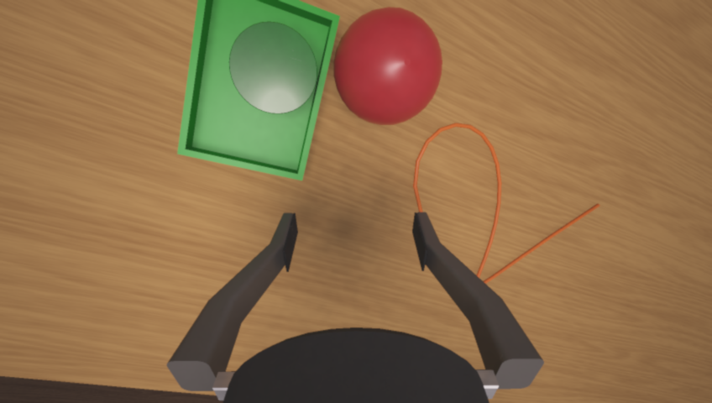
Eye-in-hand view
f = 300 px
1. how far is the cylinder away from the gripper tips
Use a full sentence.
The gap from the gripper tips to the cylinder is around 10.1 centimeters.
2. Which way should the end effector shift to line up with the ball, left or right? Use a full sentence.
Aligning the TCP with the ball requires a shift to the right.
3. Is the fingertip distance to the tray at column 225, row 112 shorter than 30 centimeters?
Yes.
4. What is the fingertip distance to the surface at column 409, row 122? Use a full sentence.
The gap from the gripper tips to the surface at column 409, row 122 is around 10.3 centimeters.
